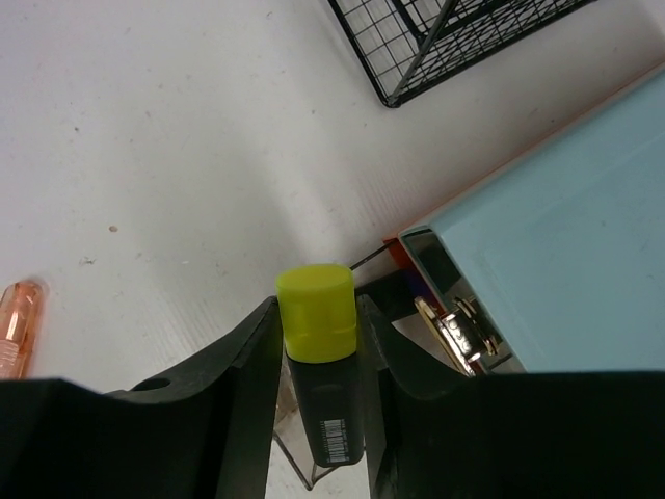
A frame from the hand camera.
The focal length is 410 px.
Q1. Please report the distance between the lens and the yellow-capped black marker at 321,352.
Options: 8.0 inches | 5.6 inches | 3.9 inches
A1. 5.6 inches

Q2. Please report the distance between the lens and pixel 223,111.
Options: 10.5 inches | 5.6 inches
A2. 10.5 inches

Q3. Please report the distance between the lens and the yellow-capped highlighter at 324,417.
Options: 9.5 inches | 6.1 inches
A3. 6.1 inches

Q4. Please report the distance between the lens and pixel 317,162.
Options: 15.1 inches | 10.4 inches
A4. 10.4 inches

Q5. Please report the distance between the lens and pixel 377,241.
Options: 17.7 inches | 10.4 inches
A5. 10.4 inches

